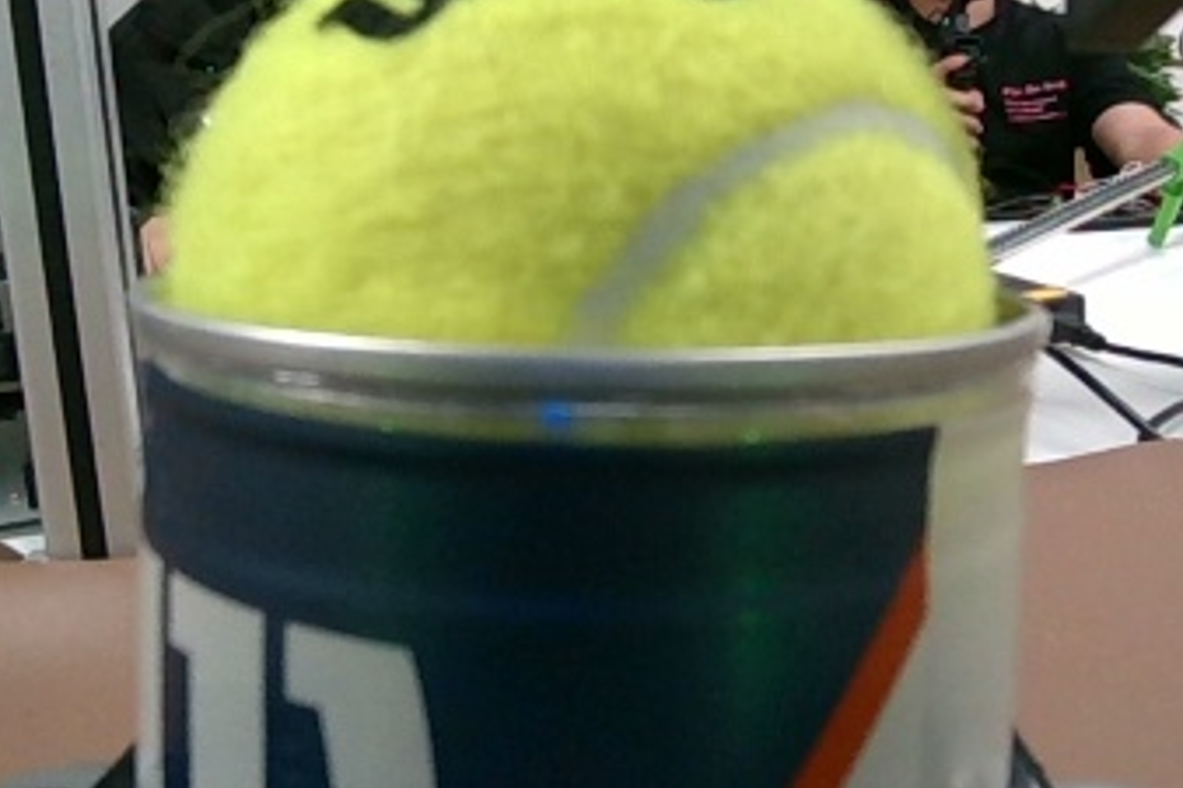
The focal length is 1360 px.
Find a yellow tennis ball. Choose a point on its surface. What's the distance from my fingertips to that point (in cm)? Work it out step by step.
Where the fingertips would meet: at (607, 759), depth ≈ 16.4 cm
Yellow tennis ball: at (579, 127), depth ≈ 8.6 cm
Ahead = object depth − fingertip depth = 8.6 − 16.4 = -7.8 cm
Right of the fingertips ≈ 0.3 cm
Down from the fingertips ≈ -7.0 cm
Total distance = √(ahead² + right² + down²) = √((-7.8)² + 0.3² + (-7.0)²) = 10.5 cm
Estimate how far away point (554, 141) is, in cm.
8.5
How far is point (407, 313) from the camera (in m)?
0.08
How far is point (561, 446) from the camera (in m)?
0.08
